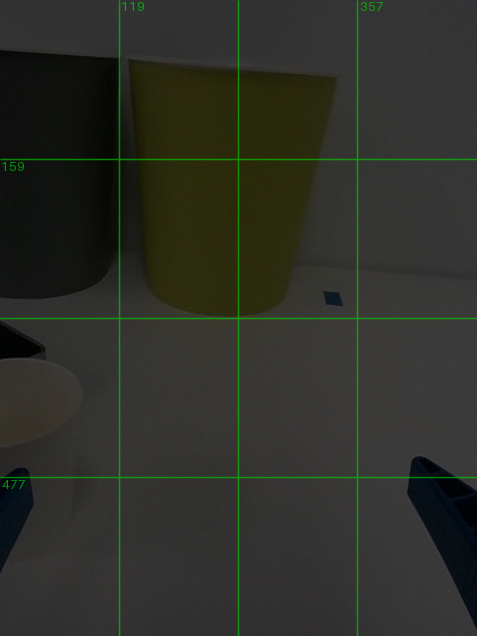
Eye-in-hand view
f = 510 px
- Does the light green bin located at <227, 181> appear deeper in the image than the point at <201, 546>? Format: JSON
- {"answer": true}
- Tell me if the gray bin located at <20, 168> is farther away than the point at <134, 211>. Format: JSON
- {"answer": false}
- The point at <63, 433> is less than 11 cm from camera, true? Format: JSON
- {"answer": false}
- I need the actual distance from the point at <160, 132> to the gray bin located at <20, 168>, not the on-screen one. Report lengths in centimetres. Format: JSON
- {"answer_cm": 12.9}
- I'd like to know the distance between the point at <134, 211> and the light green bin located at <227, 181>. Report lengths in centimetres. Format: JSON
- {"answer_cm": 22.5}
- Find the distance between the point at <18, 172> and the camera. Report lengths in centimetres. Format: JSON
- {"answer_cm": 45.1}
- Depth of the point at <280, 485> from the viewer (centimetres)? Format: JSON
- {"answer_cm": 31.8}
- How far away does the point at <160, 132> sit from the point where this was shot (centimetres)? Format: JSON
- {"answer_cm": 44.5}
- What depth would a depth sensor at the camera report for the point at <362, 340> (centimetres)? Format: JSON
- {"answer_cm": 50.2}
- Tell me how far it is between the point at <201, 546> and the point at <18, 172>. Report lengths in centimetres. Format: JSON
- {"answer_cm": 35.7}
